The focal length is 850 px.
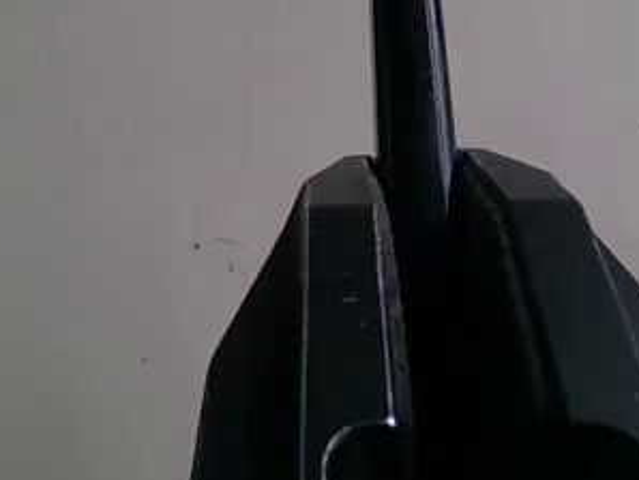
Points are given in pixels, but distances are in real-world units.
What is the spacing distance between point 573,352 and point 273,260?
25mm

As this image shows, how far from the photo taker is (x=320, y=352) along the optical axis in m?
0.063

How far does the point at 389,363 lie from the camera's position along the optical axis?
0.203 feet

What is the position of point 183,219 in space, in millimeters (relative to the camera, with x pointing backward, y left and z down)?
(-185, 30, -5)

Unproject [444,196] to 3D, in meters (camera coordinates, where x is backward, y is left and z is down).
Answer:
(-0.086, -0.013, -0.005)

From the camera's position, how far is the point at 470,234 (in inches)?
3.11

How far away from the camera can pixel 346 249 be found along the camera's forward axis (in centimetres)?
7.1

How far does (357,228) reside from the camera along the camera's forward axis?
7.3 centimetres

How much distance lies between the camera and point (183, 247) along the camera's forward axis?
0.180m

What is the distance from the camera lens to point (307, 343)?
0.063 m

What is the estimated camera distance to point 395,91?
0.305ft

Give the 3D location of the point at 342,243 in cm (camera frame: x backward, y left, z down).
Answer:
(-7.2, -0.2, 0.0)

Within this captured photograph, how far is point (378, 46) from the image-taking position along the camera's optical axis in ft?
0.319
